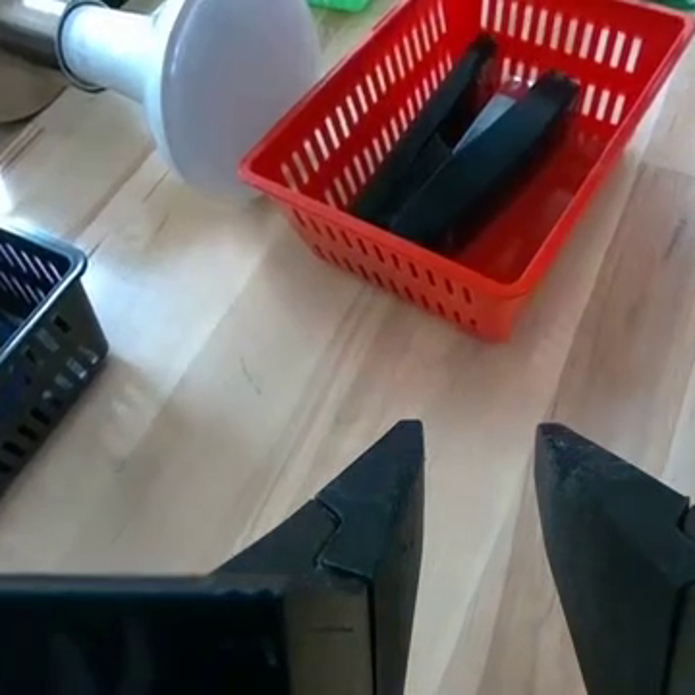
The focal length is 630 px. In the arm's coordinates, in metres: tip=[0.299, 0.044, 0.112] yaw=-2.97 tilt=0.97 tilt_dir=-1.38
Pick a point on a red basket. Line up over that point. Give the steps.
Red basket: at (614, 41)
Going straight down, the gripper lands at: (470, 611)
Offset right in the picture ≈ 0.068 m
Offset up in the picture ≈ 0.206 m
Picture right, in the arm's axes = (cos(yaw), sin(yaw)) = (cos(-2.97), sin(-2.97)) = (-0.985, -0.171)
Picture up, in the arm's axes = (-sin(yaw), cos(yaw)) = (0.171, -0.985)
Move = offset right × picture right + offset up × picture up = 0.068 × (-0.985, -0.171) + 0.206 × (0.171, -0.985) = (-0.032, -0.215) m
Target = tip + move = (0.299, 0.044) + (-0.032, -0.215) = (0.267, -0.171) m
Distance to move = √((-0.032)² + (-0.215)²) = 0.217 m
Already lined up (within 0.02 m)? 0.217 ≥ 0.02, so no
